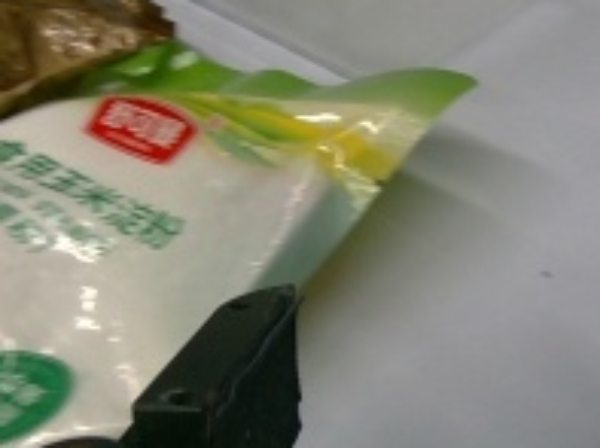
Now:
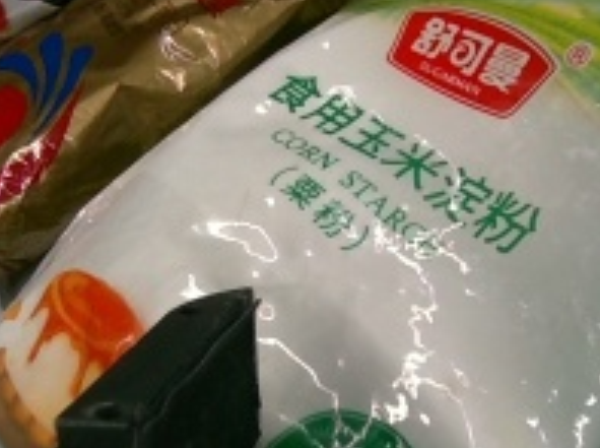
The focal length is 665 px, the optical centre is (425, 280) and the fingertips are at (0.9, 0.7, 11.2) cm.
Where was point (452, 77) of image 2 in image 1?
[130, 140]
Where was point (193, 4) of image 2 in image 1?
out of view
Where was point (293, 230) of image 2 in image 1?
out of view
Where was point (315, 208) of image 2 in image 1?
[10, 224]
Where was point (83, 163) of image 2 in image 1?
out of view
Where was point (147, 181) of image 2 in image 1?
out of view
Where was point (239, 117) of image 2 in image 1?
out of view
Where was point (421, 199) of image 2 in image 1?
[99, 219]
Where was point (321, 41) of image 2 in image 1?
[30, 118]
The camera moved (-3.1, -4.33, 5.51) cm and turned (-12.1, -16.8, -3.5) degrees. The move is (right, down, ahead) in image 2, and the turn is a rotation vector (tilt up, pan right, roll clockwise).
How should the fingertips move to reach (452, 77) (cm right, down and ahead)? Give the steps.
In image 1: (130, 140)
Lens distortion: small
With the camera's turn undone = (130, 140) rotated by (12.1, 16.8, 3.5) degrees = (343, -11)
Parallax in x = 343 − 452 = -109 px
Pixels from centre = 343 − 425 = -82 px
Depth = (focal length × move right − pixels from centre × move ahead) ÷ parallax = (665 × (-3.1) − (-82) × 5.51) ÷ (-109) = (-2061.5 − (-451.82)) ÷ (-109) = -1609.68 ÷ (-109) = 14.8 cm
Right of the camera = (x − centre x) × depth ÷ focal length = (452 − 425) × 14.8 ÷ 665 = 0.6 cm
Down from the camera = (y − centre y) × depth ÷ focal length = (77 − 280) × 14.8 ÷ 665 = -4.5 cm
Offset = (right, down, depth) − fingertips = (0.6, -4.5, 14.8) − (0.9, 0.7, 11.2) = (-0.3, -5.2, 3.6) cm
Would closing now pinch that exact spot? no
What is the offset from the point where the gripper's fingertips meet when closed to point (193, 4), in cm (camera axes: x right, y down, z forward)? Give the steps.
In image 1: out of view, so can't triangulate
Depth by eye ≈ 18.6 cm
Right of the camera = (x − centre x) × depth ÷ focal length = (193 − 425) × 18.6 ÷ 665 = -6.5 cm
Down from the camera = (y − centre y) × depth ÷ focal length = (4 − 280) × 18.6 ÷ 665 = -7.7 cm
Offset = (right, down, depth) − fingertips = (-6.5, -7.7, 18.6) − (0.9, 0.7, 11.2) = (-7.4, -8.4, 7.4) cm
Would closing now pinch that exact spot? no
